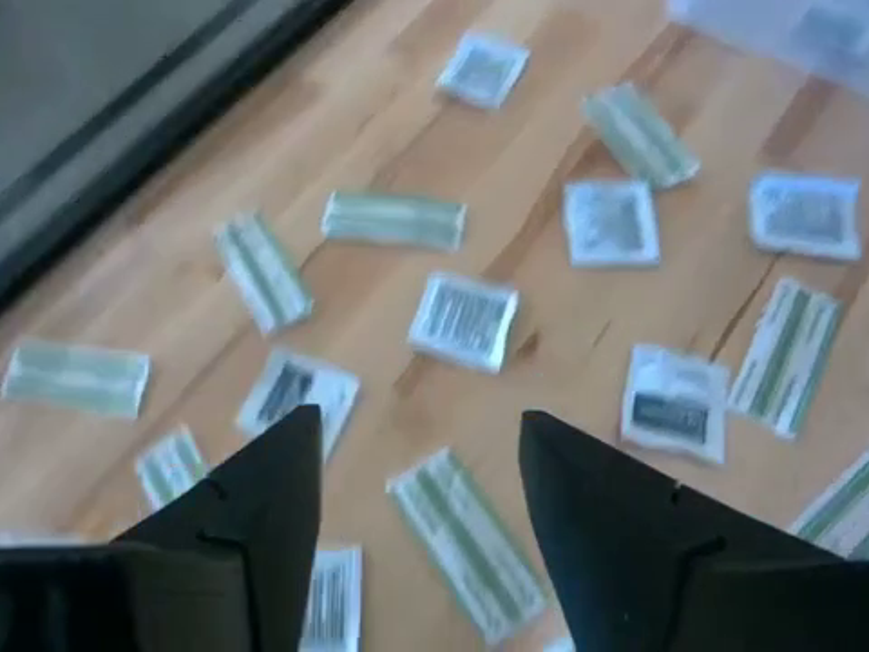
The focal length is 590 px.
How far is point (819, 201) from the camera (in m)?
0.349
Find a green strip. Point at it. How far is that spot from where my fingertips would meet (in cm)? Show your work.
Where the fingertips would meet: pixel (428, 433), depth ≈ 11.0 cm
Green strip: pixel (464, 540), depth ≈ 29.1 cm
Forward = object depth − fingertip depth = 29.1 − 11.0 = 18.1 cm
Right of the fingertips ≈ 3.5 cm
Down from the fingertips ≈ 8.5 cm
Straight-line distance = √(forward² + right² + down²) = √(18.1² + 3.5² + 8.5²) = 20.3 cm
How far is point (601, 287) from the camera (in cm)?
34.2
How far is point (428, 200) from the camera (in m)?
0.380
